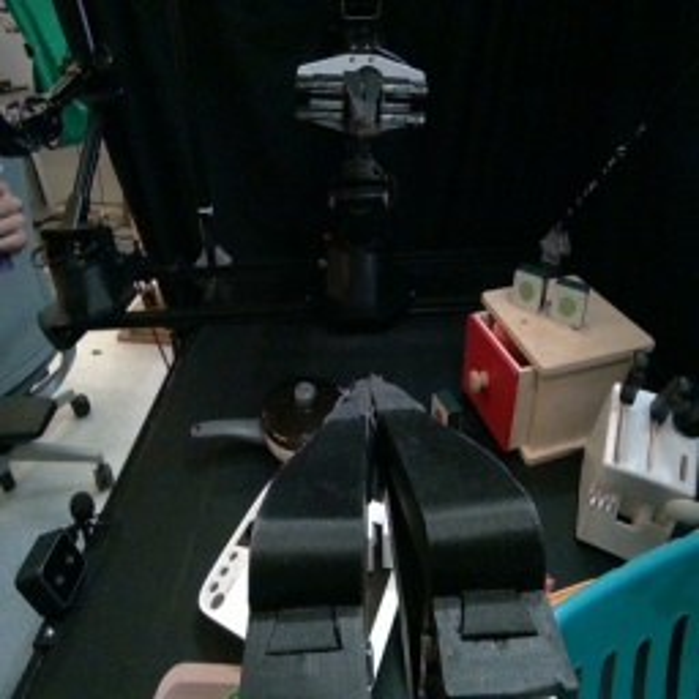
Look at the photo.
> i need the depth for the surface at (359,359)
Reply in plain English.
Its depth is about 71.2 cm.
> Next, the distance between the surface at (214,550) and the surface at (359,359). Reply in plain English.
approx 34.0 cm
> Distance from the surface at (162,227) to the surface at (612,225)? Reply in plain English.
roughly 81.4 cm
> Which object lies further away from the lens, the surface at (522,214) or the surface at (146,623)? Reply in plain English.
It would be the surface at (522,214).
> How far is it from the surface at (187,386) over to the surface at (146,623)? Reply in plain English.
31.3 cm
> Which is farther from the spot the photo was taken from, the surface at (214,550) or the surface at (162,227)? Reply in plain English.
the surface at (162,227)
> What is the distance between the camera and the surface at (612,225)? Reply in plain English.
74.5 cm or so.
